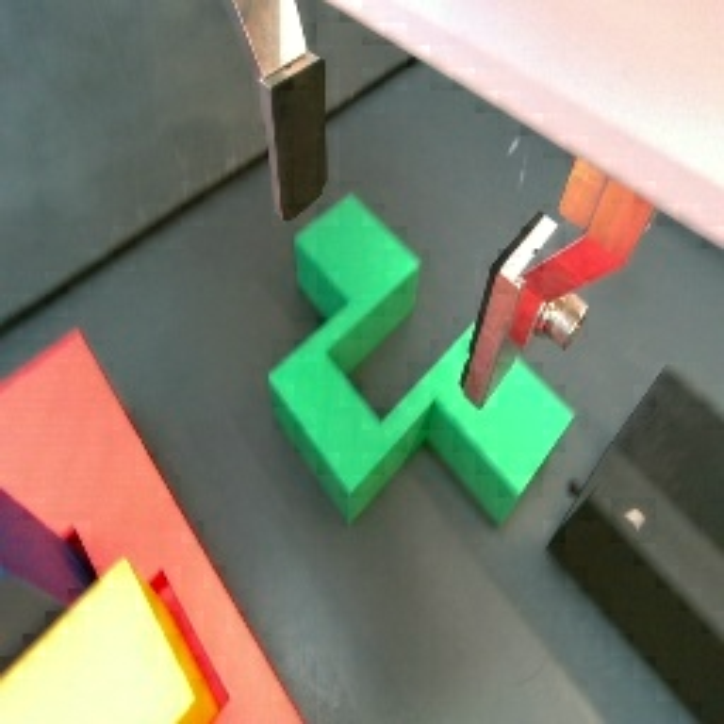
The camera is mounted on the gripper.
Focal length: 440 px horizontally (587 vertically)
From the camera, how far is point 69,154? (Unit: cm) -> 26.5 cm
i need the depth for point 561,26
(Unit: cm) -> 6.1 cm
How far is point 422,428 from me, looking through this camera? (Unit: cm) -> 22.3 cm
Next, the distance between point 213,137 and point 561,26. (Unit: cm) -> 29.2 cm
